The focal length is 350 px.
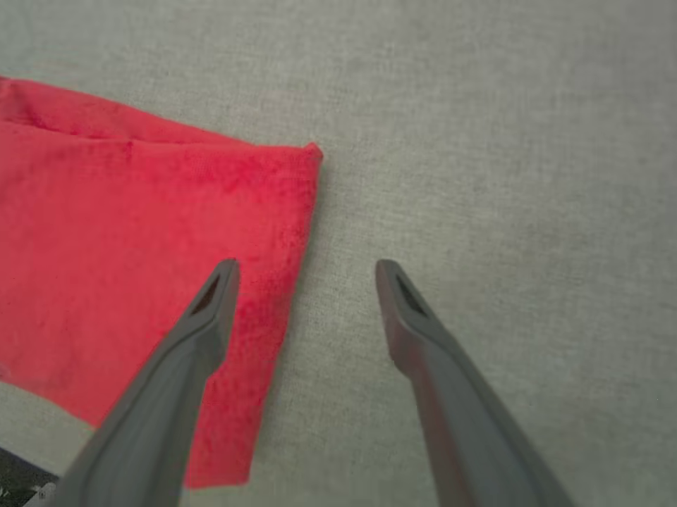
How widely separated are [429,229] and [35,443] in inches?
9.48

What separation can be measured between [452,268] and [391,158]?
0.063 metres

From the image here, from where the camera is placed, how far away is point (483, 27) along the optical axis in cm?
20.1

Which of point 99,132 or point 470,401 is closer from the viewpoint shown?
point 470,401

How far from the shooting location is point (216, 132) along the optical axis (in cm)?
17.7

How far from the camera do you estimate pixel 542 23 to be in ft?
0.662

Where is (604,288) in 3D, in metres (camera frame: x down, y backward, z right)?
(0.016, -0.166, 0.121)

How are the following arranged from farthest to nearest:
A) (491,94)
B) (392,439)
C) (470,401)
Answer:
(491,94) → (392,439) → (470,401)

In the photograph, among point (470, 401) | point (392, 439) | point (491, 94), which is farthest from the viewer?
point (491, 94)

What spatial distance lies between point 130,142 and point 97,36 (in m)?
0.114

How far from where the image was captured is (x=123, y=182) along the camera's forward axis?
16.3cm

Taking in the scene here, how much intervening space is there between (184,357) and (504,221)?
6.13 inches

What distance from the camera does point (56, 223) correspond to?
15.8cm

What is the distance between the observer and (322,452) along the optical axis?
0.523 ft

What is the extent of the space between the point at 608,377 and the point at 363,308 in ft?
0.364

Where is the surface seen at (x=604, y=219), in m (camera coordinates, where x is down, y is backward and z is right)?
(-0.016, -0.172, 0.126)

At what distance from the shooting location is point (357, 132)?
0.604 ft

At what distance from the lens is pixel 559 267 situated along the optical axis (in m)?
0.168

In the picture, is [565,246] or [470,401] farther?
[565,246]

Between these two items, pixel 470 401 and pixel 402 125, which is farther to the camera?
pixel 402 125

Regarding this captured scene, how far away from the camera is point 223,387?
153mm

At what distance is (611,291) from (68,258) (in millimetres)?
258

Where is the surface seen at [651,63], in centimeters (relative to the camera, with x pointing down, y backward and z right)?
(-10.4, -19.5, 17.1)
